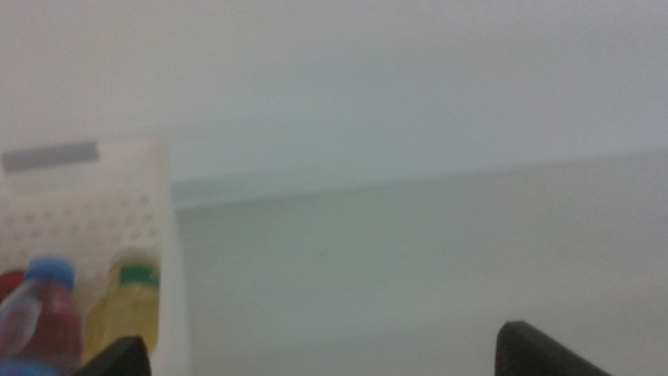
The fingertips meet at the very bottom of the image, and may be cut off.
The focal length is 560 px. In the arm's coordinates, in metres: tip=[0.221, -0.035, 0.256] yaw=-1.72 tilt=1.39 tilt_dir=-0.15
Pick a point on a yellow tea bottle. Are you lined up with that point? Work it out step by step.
Yellow tea bottle: pixel (126, 311)
Going straight down, the gripper lands: below the image
Gap right in the image ≈ -0.139 m
Gap up in the image ≈ 0.229 m
Image right, in the arm's axes = (cos(yaw), sin(yaw)) = (cos(-1.72), sin(-1.72)) = (-0.149, -0.989)
Image up, in the arm's axes = (-sin(yaw), cos(yaw)) = (0.989, -0.149)
Move = gap right · image right + gap up · image up = -0.139 · (-0.149, -0.989) + 0.229 · (0.989, -0.149) = (0.247, 0.103) m
Target = tip + move = (0.221, -0.035) + (0.247, 0.103) = (0.468, 0.068) m
Length of the move = √(0.247² + 0.103²) = 0.268 m
Lined up (within 0.02 m)? 0.268 ≥ 0.02, so no
